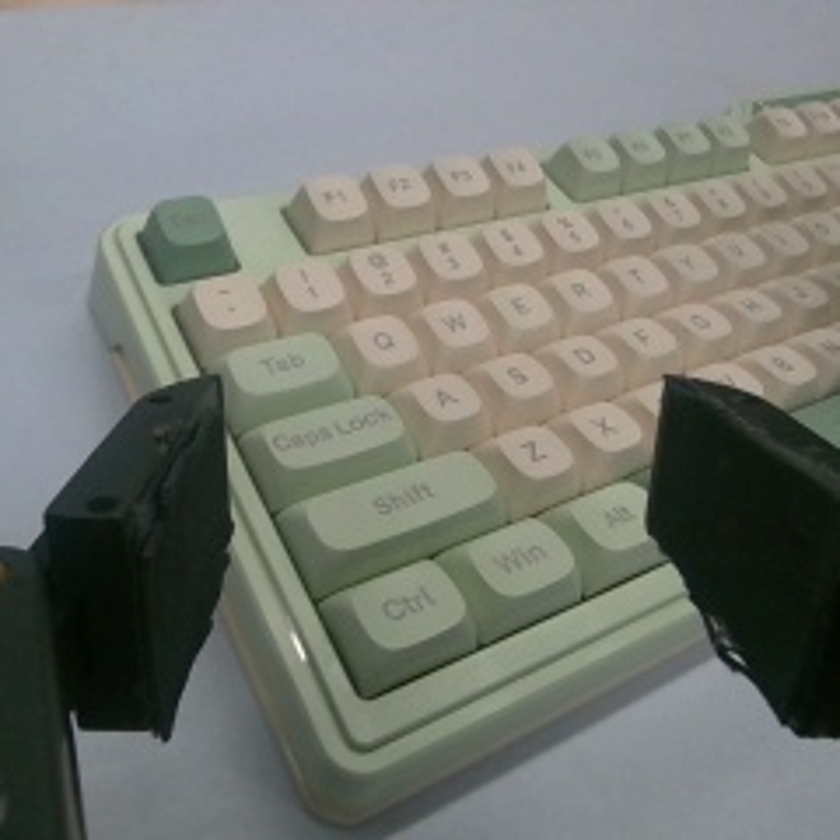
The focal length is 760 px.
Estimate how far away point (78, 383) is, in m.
0.19
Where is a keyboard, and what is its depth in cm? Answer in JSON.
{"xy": [442, 309], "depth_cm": 17.5}
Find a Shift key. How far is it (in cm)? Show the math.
Location: (386, 519)
Edges: (294, 557), (492, 479)
Span in pixels = sqrt((492 - 294)^2 + (557 - 479)^2) = 213 px
Physical span: about 4.0 cm
Depth = focal length * physical span / span in pixels = 760 * 4.0 / 213 = 14.3 cm
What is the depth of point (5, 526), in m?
0.16
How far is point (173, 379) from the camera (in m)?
0.16
